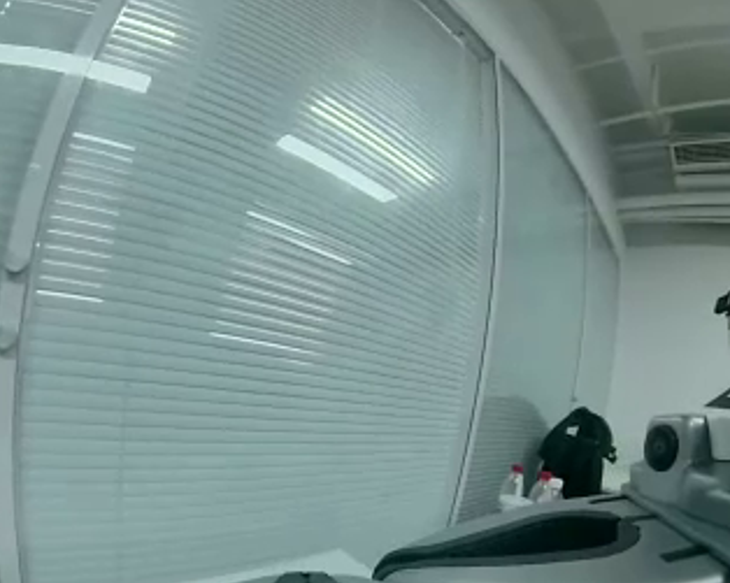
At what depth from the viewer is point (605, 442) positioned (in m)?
1.169

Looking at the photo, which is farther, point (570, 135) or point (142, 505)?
point (570, 135)

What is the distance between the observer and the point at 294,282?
25.46 inches

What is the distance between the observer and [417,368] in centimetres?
86.3

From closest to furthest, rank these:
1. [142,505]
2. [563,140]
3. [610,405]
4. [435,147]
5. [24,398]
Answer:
1. [24,398]
2. [142,505]
3. [435,147]
4. [563,140]
5. [610,405]

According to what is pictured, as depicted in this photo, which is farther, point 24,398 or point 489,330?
point 489,330

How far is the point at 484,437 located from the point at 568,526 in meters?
1.083

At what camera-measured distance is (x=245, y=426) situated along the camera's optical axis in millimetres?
546

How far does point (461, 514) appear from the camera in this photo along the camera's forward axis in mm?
979

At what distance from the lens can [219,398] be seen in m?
0.522

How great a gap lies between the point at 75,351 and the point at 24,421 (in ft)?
0.404

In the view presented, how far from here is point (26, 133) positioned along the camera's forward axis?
364 millimetres

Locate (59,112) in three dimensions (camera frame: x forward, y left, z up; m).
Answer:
(0.387, 0.402, 0.287)

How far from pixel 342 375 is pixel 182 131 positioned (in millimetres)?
533

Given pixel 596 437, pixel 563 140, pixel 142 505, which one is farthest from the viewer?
pixel 563 140

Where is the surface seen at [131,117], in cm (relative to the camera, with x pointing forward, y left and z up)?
(47.7, 34.0, 29.4)

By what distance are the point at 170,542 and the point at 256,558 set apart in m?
0.186

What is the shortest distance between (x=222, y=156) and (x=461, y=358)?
30.83 inches

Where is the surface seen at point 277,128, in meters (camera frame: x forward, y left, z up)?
(0.657, 0.152, 0.312)

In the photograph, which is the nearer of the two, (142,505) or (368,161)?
(142,505)

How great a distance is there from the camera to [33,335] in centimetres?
34.6

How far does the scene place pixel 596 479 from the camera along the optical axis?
1.088 m

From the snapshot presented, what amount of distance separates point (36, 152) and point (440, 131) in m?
0.936
